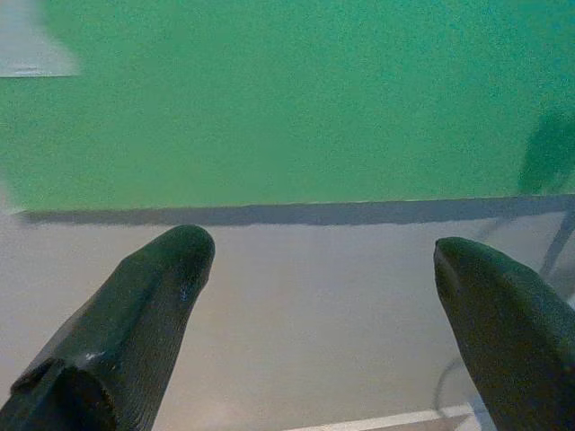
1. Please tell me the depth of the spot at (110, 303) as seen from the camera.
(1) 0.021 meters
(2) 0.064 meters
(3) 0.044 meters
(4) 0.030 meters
(2) 0.064 meters
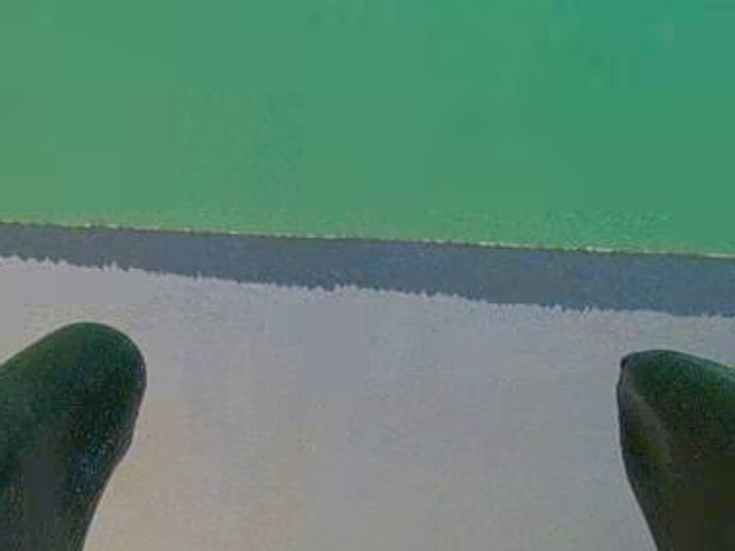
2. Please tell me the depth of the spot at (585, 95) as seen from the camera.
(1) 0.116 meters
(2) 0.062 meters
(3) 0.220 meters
(3) 0.220 meters
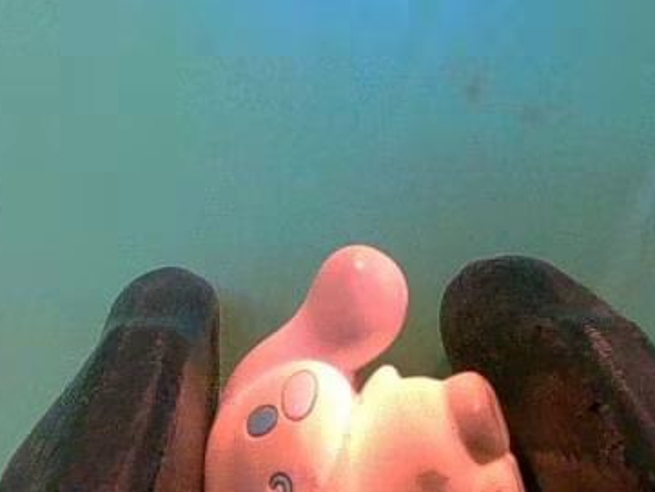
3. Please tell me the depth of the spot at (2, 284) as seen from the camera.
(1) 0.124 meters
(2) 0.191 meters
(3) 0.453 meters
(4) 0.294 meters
(1) 0.124 meters
